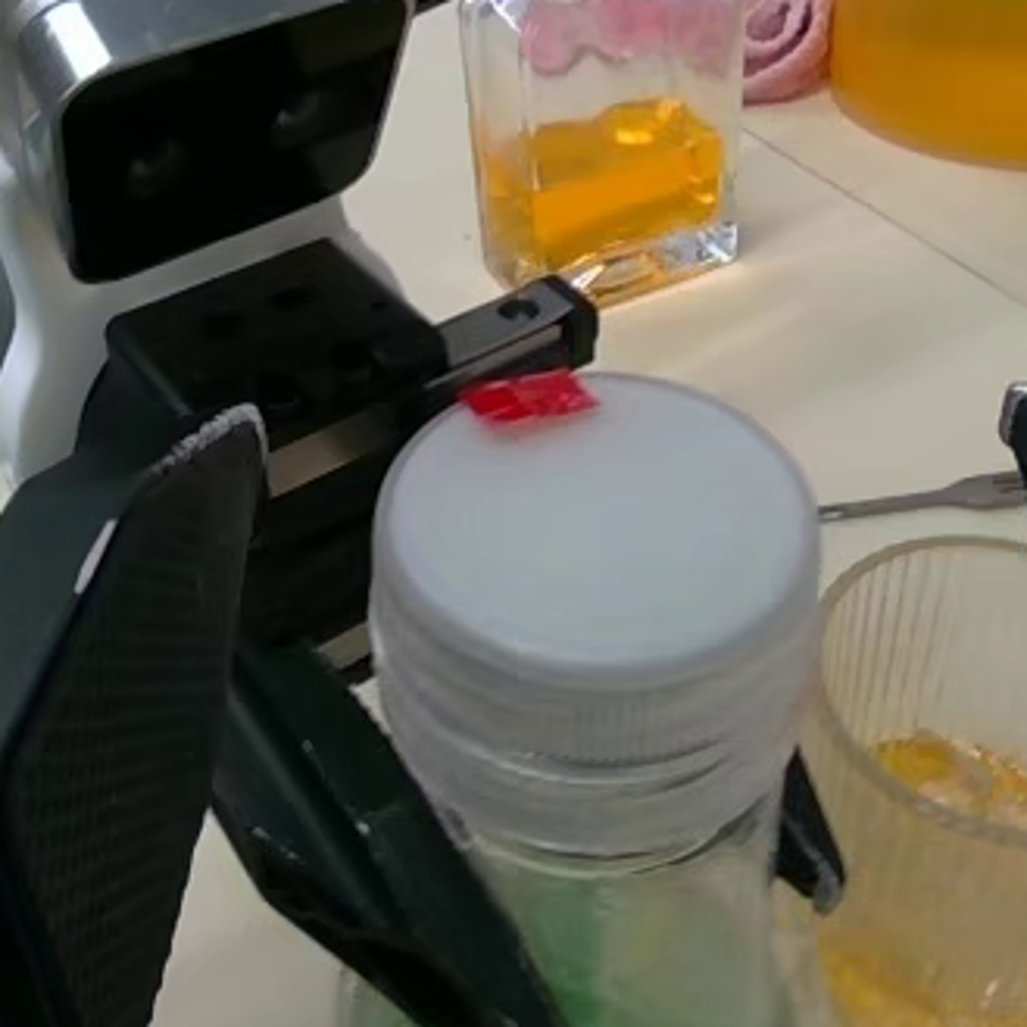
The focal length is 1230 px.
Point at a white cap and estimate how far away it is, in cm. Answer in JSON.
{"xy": [597, 572], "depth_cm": 9.9}
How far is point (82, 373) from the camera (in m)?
0.157
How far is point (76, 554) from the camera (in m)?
0.071
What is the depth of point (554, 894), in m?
0.106
